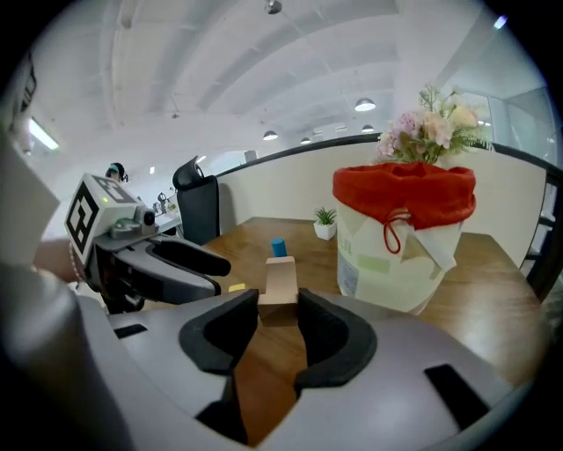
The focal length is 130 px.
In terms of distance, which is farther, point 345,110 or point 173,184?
point 345,110

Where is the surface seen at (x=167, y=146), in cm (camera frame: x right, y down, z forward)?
(-321.8, -220.2, 281.1)

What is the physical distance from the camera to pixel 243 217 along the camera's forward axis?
77.6 centimetres

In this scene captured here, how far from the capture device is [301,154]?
0.440 m

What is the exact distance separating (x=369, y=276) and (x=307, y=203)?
0.396m

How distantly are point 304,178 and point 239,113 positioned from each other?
5.064 metres

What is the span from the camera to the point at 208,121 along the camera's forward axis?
10.767 ft

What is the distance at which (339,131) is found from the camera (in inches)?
171.23

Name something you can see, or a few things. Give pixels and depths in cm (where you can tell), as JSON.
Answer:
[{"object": "blue cylinder block", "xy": [278, 247], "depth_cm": 29.1}, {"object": "red liner", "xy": [405, 192]}, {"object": "tan wooden block", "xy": [280, 283], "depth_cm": 11.1}, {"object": "yellow block", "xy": [237, 288]}]

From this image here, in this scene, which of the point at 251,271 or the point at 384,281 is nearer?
the point at 384,281

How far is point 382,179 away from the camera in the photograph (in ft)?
0.297

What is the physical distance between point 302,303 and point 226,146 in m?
5.178

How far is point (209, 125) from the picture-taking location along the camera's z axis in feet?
11.046

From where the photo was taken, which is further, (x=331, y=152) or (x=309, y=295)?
(x=331, y=152)

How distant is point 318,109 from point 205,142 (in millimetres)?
3999

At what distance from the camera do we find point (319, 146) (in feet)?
1.303

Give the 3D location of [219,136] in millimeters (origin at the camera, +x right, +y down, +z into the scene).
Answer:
(-2016, -2918, 3750)

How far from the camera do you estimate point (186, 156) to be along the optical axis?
11.007 feet
